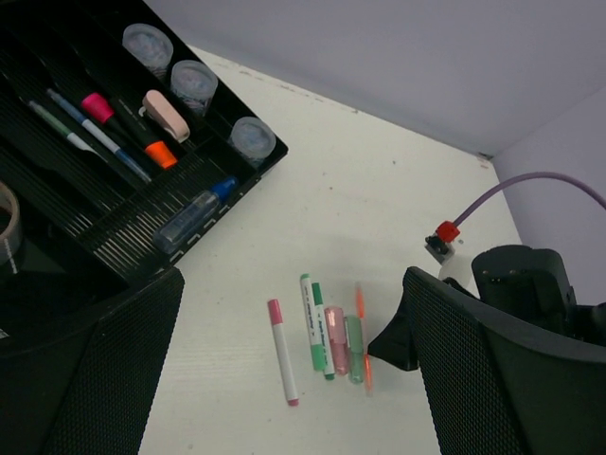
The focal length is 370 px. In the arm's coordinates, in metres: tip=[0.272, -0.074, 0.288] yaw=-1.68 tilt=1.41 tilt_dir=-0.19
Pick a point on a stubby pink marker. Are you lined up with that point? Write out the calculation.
Stubby pink marker: at (336, 339)
Where the gripper would land if lowered straight down: (156, 386)
Gap right in the image ≈ 0.206 m
Gap up in the image ≈ 0.071 m
Image right, in the arm's axes = (cos(yaw), sin(yaw)) = (cos(-1.68), sin(-1.68)) = (-0.109, -0.994)
Image up, in the arm's axes = (-sin(yaw), cos(yaw)) = (0.994, -0.109)
Move = gap right · image right + gap up · image up = 0.206 · (-0.109, -0.994) + 0.071 · (0.994, -0.109) = (0.048, -0.213) m
New position = tip + move = (0.272, -0.074) + (0.048, -0.213) = (0.320, -0.287) m
Length of the move = √(0.048² + (-0.213)²) = 0.218 m
Lined up (within 0.02 m)? 0.218 ≥ 0.02, so no
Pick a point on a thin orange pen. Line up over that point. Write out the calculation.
Thin orange pen: at (360, 307)
Where the gripper would land if lowered straight down: (156, 386)
Gap right in the image ≈ 0.253 m
Gap up in the image ≈ 0.124 m
Image right, in the arm's axes = (cos(yaw), sin(yaw)) = (cos(-1.68), sin(-1.68)) = (-0.109, -0.994)
Image up, in the arm's axes = (-sin(yaw), cos(yaw)) = (0.994, -0.109)
Move = gap right · image right + gap up · image up = 0.253 · (-0.109, -0.994) + 0.124 · (0.994, -0.109) = (0.096, -0.265) m
New position = tip + move = (0.272, -0.074) + (0.096, -0.265) = (0.368, -0.339) m
Length of the move = √(0.096² + (-0.265)²) = 0.282 m
Lined up to begin with (within 0.02 m)? 0.282 ≥ 0.02, so no
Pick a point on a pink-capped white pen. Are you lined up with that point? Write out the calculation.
Pink-capped white pen: at (282, 364)
Where the gripper would land if lowered straight down: (156, 386)
Gap right in the image ≈ 0.133 m
Gap up in the image ≈ 0.035 m
Image right, in the arm's axes = (cos(yaw), sin(yaw)) = (cos(-1.68), sin(-1.68)) = (-0.109, -0.994)
Image up, in the arm's axes = (-sin(yaw), cos(yaw)) = (0.994, -0.109)
Move = gap right · image right + gap up · image up = 0.133 · (-0.109, -0.994) + 0.035 · (0.994, -0.109) = (0.020, -0.136) m
New position = tip + move = (0.272, -0.074) + (0.020, -0.136) = (0.292, -0.210) m
Length of the move = √(0.020² + (-0.136)²) = 0.137 m
Lined up (within 0.02 m)? 0.137 ≥ 0.02, so no
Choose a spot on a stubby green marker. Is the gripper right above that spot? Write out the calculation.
Stubby green marker: at (355, 350)
Where the gripper would land if lowered straight down: (156, 386)
Gap right in the image ≈ 0.237 m
Gap up in the image ≈ 0.062 m
Image right, in the arm's axes = (cos(yaw), sin(yaw)) = (cos(-1.68), sin(-1.68)) = (-0.109, -0.994)
Image up, in the arm's axes = (-sin(yaw), cos(yaw)) = (0.994, -0.109)
Move = gap right · image right + gap up · image up = 0.237 · (-0.109, -0.994) + 0.062 · (0.994, -0.109) = (0.036, -0.242) m
New position = tip + move = (0.272, -0.074) + (0.036, -0.242) = (0.308, -0.316) m
Length of the move = √(0.036² + (-0.242)²) = 0.245 m
Lined up (within 0.02 m)? 0.245 ≥ 0.02, so no
